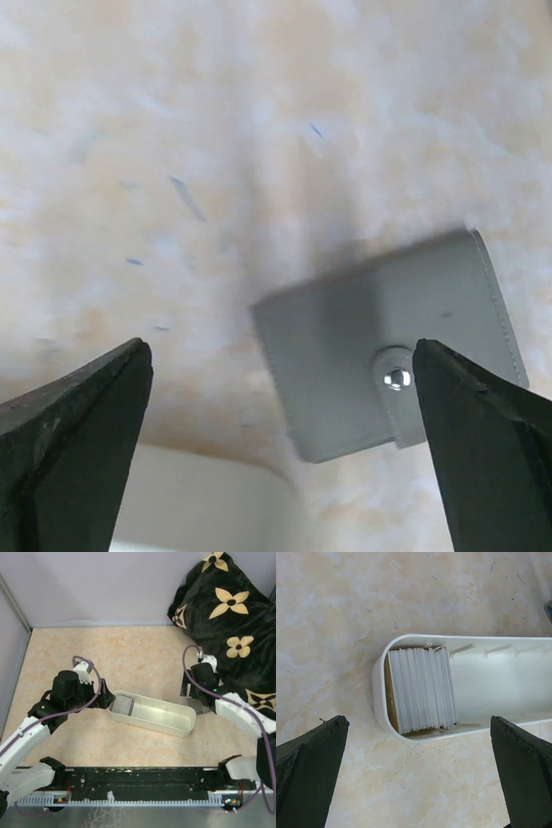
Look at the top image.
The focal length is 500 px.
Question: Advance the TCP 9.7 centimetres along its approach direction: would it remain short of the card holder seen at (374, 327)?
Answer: No.

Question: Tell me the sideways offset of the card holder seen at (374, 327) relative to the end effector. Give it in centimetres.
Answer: Right: 3.6 centimetres.

